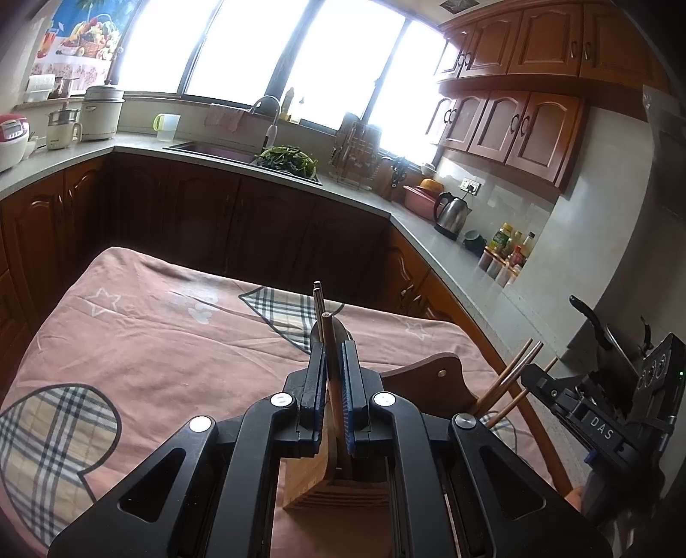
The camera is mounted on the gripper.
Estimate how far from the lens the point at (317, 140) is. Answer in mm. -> 1469
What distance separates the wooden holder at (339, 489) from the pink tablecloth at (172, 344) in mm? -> 262
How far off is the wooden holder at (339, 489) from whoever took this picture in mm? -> 130
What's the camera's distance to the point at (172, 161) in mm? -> 930
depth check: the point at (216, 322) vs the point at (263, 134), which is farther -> point at (263, 134)
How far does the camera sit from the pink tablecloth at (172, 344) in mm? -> 285
